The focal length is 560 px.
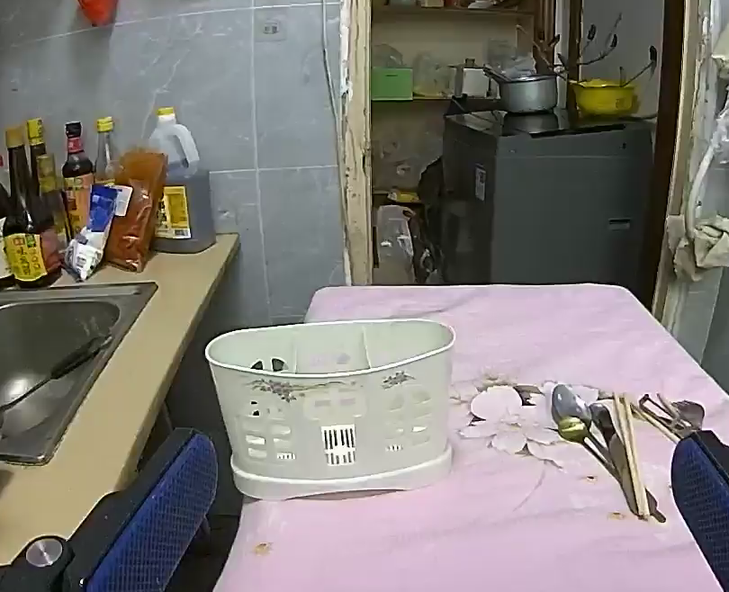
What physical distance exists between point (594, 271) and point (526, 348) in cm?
101.0

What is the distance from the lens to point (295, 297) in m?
1.090

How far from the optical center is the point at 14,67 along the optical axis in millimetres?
866

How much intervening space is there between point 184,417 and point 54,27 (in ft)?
2.793

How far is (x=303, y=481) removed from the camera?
420 mm

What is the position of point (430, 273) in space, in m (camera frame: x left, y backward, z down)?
(-0.248, -2.079, -0.086)

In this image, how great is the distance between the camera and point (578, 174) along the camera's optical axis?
1.380 metres

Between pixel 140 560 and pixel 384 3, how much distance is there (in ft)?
7.475

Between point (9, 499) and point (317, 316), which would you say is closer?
point (9, 499)

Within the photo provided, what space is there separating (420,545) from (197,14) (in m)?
0.896

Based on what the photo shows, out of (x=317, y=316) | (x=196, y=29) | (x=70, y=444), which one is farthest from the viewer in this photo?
(x=196, y=29)

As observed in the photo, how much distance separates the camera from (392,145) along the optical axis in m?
2.261

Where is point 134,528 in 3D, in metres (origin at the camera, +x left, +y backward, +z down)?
(0.039, -0.081, 0.038)

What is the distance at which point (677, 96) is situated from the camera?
99.7 cm

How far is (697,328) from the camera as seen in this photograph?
1151mm

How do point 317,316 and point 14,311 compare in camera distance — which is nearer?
point 317,316

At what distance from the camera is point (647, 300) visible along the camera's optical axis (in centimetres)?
122.2

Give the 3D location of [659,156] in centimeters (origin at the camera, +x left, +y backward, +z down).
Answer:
(-66.4, -110.5, -31.7)

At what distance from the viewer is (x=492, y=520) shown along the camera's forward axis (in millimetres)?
392

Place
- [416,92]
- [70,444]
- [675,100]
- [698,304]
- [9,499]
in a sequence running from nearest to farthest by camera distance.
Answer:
[9,499], [70,444], [675,100], [698,304], [416,92]

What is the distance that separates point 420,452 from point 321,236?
0.672 metres

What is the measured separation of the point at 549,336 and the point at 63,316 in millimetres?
718

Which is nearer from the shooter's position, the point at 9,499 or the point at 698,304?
the point at 9,499
